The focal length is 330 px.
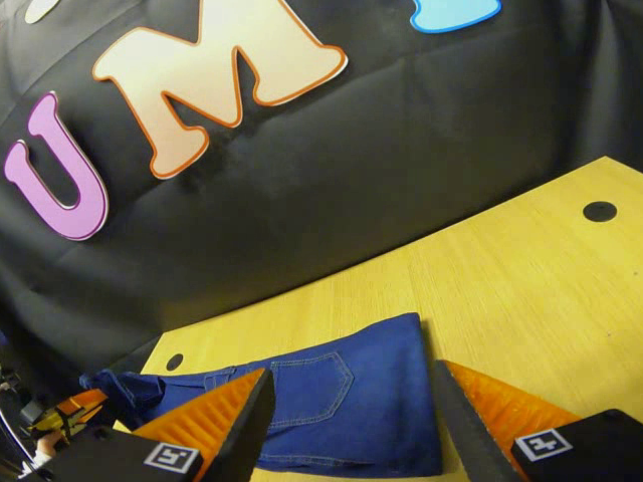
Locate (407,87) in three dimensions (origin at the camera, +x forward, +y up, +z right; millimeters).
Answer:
(404, 251, 120)

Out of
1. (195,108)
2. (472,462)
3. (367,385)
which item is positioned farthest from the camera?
(195,108)

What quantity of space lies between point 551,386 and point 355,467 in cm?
20.0

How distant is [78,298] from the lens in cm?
57.9

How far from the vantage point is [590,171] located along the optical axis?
1.374ft

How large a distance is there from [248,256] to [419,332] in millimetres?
328

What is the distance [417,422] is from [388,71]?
0.49 meters

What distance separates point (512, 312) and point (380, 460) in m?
0.23

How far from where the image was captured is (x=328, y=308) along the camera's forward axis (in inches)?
19.03

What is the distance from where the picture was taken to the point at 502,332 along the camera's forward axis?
29.5cm

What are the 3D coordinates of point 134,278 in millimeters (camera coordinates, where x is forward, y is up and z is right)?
(566, -87, -379)

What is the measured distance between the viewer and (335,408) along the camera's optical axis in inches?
11.98

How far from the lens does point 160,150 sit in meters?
0.45

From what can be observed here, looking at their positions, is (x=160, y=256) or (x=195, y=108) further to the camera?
(x=160, y=256)

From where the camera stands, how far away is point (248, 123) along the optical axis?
1.425 ft

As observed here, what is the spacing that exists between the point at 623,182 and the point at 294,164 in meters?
0.55

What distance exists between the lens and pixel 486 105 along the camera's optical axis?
0.41m

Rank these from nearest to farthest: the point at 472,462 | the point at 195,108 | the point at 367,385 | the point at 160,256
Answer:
the point at 472,462, the point at 367,385, the point at 195,108, the point at 160,256

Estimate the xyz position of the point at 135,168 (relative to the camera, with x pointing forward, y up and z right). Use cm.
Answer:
(45.9, 13.3, -31.3)

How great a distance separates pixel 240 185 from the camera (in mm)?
482

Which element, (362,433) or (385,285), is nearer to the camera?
(362,433)

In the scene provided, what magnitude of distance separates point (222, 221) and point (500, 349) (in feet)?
1.48

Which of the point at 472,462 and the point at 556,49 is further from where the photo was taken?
the point at 556,49
